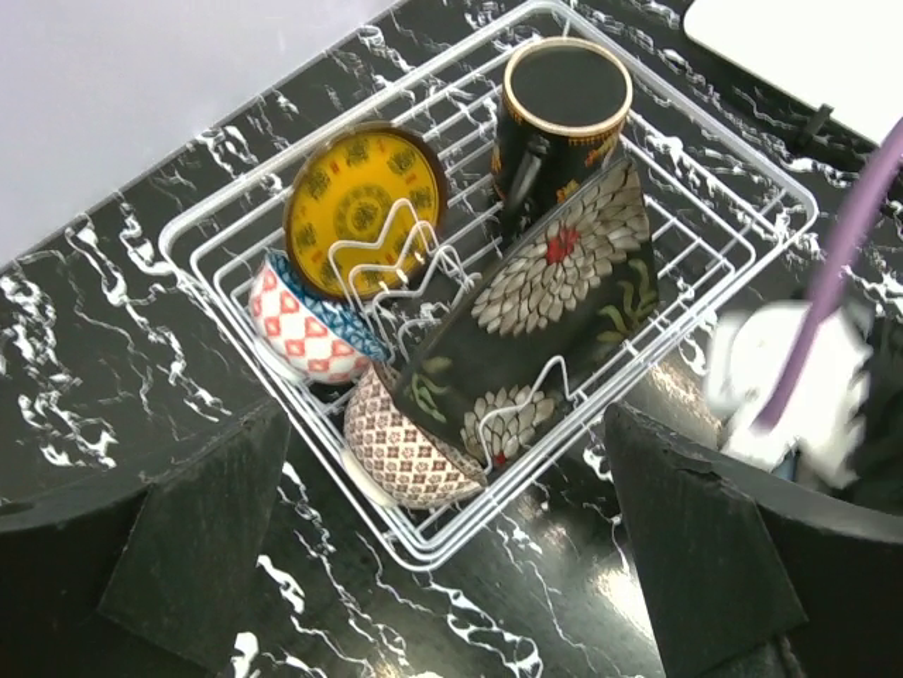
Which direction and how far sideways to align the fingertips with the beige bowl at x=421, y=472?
0.018m left
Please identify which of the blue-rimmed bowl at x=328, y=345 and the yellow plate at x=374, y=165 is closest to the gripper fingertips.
the blue-rimmed bowl
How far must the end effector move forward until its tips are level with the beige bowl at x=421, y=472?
0.074m
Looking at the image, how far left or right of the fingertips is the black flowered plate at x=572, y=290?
0.083m right
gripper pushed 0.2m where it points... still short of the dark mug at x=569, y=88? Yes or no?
yes
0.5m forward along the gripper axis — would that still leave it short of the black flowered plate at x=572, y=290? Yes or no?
no
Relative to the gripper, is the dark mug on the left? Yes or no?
no
